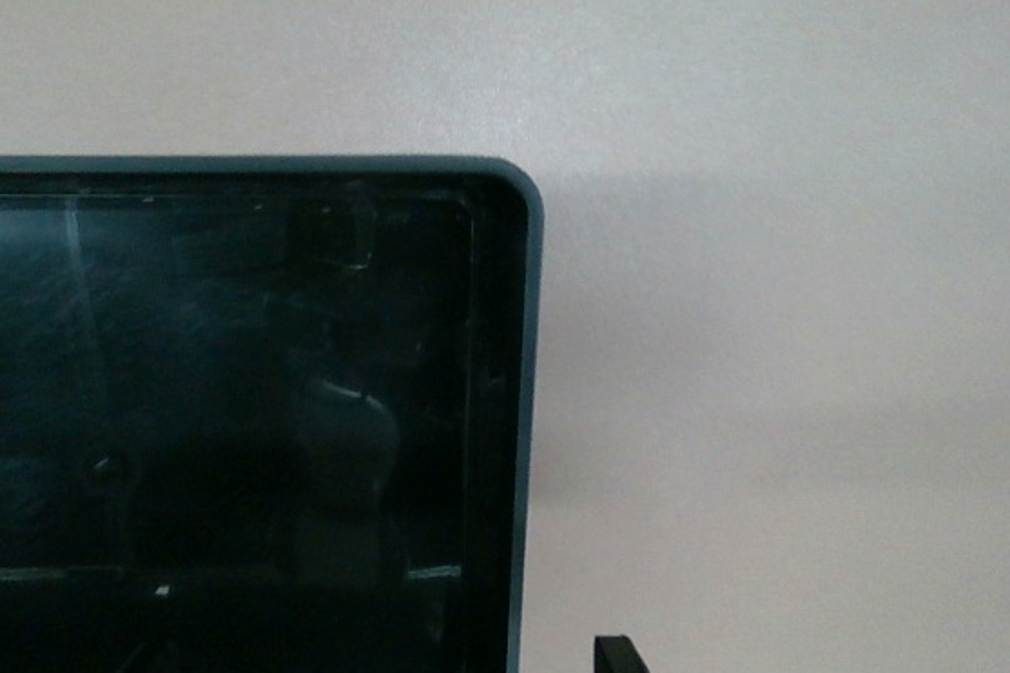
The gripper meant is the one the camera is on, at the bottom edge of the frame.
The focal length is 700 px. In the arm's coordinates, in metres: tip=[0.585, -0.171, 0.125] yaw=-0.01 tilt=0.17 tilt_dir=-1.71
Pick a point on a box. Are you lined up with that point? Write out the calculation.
Box: pixel (198, 403)
Going straight down, the gripper lands at: (411, 452)
Error right in the picture ≈ -0.084 m
Error up in the picture ≈ 0.022 m
Picture right, in the arm's axes = (cos(yaw), sin(yaw)) = (cos(-0.01), sin(-0.01)) = (1.000, -0.010)
Picture up, in the arm's axes = (-sin(yaw), cos(yaw)) = (0.010, 1.000)
Move = error right × picture right + error up × picture up = -0.084 × (1.000, -0.010) + 0.022 × (0.010, 1.000) = (-0.084, 0.023) m
Goal = tip + move = (0.585, -0.171) + (-0.084, 0.023) = (0.501, -0.148) m
Distance to move = √((-0.084)² + 0.023²) = 0.087 m
Lined up (within 0.02 m)? 0.087 ≥ 0.02, so no
